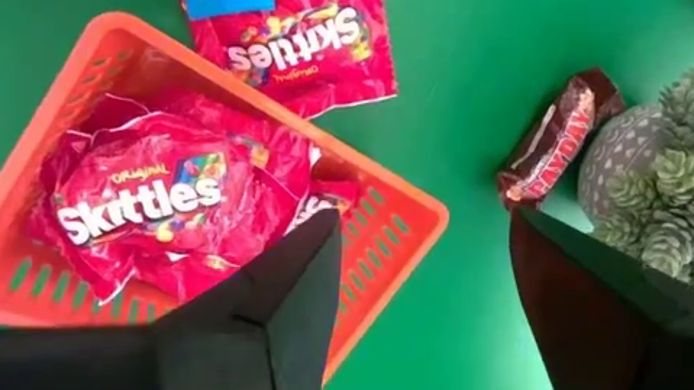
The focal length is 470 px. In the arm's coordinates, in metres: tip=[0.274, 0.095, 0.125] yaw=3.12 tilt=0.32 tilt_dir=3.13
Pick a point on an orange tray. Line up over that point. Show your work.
Orange tray: pixel (5, 281)
Going straight down, the gripper lands at: (343, 140)
Offset right in the picture ≈ -0.121 m
Offset up in the picture ≈ -0.043 m
Picture right, in the arm's axes = (cos(yaw), sin(yaw)) = (cos(3.12), sin(3.12)) = (-1.000, 0.022)
Picture up, in the arm's axes = (-sin(yaw), cos(yaw)) = (-0.022, -1.000)
Move = offset right × picture right + offset up × picture up = -0.121 × (-1.000, 0.022) + (-0.043) × (-0.022, -1.000) = (0.122, 0.040) m
New position = tip + move = (0.274, 0.095) + (0.122, 0.040) = (0.396, 0.135) m
Distance to move = √(0.122² + 0.040²) = 0.128 m
Lined up before the move (within 0.02 m)? 0.128 ≥ 0.02, so no
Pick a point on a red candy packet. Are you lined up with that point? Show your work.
Red candy packet: pixel (307, 50)
Going straight down, the gripper lands at: (343, 140)
Offset right in the picture ≈ -0.005 m
Offset up in the picture ≈ 0.028 m
Picture right, in the arm's axes = (cos(yaw), sin(yaw)) = (cos(3.12), sin(3.12)) = (-1.000, 0.022)
Picture up, in the arm's axes = (-sin(yaw), cos(yaw)) = (-0.022, -1.000)
Move = offset right × picture right + offset up × picture up = -0.005 × (-1.000, 0.022) + 0.028 × (-0.022, -1.000) = (0.004, -0.028) m
New position = tip + move = (0.274, 0.095) + (0.004, -0.028) = (0.278, 0.067) m
Distance to move = √(0.004² + (-0.028)²) = 0.028 m
Lined up (within 0.02 m)? 0.028 ≥ 0.02, so no
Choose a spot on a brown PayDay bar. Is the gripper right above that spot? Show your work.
Brown PayDay bar: pixel (590, 102)
Going straight down, the gripper lands at: (343, 140)
Offset right in the picture ≈ 0.154 m
Offset up in the picture ≈ -0.008 m (as if seen from straight overhead; perspective puts the point's pixel above the landing spot)
Picture right, in the arm's axes = (cos(yaw), sin(yaw)) = (cos(3.12), sin(3.12)) = (-1.000, 0.022)
Picture up, in the arm's axes = (-sin(yaw), cos(yaw)) = (-0.022, -1.000)
Move = offset right × picture right + offset up × picture up = 0.154 × (-1.000, 0.022) + (-0.008) × (-0.022, -1.000) = (-0.154, 0.011) m
New position = tip + move = (0.274, 0.095) + (-0.154, 0.011) = (0.120, 0.106) m
Distance to move = √((-0.154)² + 0.011²) = 0.154 m
Lined up (within 0.02 m)? 0.154 ≥ 0.02, so no
